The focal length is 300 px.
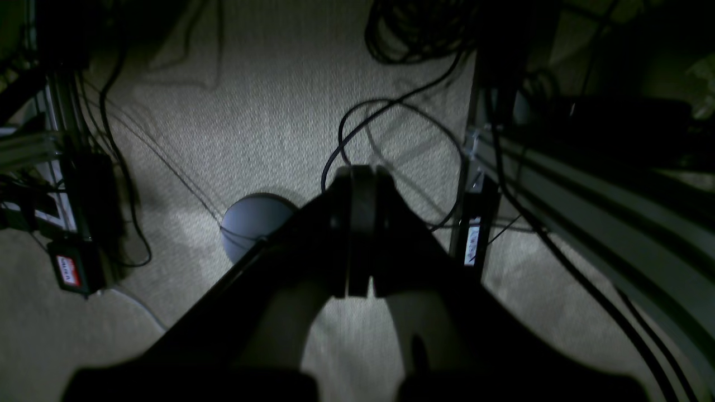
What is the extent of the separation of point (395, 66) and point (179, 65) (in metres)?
0.466

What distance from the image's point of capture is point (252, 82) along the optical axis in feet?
2.091

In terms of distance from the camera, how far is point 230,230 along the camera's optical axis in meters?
0.751

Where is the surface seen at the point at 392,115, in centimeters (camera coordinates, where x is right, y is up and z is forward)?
(6.0, 18.2, 62.0)

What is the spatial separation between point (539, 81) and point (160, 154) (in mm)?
858

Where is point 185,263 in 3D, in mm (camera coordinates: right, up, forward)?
(-496, -164, 841)

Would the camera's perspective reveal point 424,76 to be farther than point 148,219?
No

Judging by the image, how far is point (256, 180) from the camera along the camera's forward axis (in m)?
0.713

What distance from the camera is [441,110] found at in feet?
1.975

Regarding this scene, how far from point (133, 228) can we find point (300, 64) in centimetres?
65.7

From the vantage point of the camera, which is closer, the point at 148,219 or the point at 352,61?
the point at 352,61

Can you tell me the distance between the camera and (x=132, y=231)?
83.6 centimetres

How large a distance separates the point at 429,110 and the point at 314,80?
24.0 centimetres

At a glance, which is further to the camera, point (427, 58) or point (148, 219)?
point (148, 219)

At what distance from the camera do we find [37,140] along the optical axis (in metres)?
0.663

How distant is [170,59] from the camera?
65.0cm

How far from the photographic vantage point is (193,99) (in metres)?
0.672

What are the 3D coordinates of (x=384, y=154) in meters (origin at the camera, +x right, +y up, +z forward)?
(0.044, 0.106, 0.651)

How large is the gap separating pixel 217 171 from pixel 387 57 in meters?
0.467

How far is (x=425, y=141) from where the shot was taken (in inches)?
24.72

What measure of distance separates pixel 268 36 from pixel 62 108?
1.690ft
